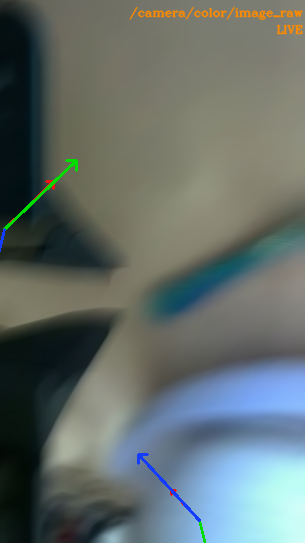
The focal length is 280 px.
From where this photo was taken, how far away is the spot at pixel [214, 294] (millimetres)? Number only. 125
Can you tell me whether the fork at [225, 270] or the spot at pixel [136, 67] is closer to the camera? spot at pixel [136, 67]
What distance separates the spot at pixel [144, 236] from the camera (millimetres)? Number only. 123
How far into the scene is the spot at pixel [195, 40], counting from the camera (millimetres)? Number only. 79
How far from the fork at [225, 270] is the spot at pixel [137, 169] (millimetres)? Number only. 54
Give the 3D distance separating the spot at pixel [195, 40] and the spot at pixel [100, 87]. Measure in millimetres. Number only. 33
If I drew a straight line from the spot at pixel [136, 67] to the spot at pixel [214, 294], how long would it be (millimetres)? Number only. 91
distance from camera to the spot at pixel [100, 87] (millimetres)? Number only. 92
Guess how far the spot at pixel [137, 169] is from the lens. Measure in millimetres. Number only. 106
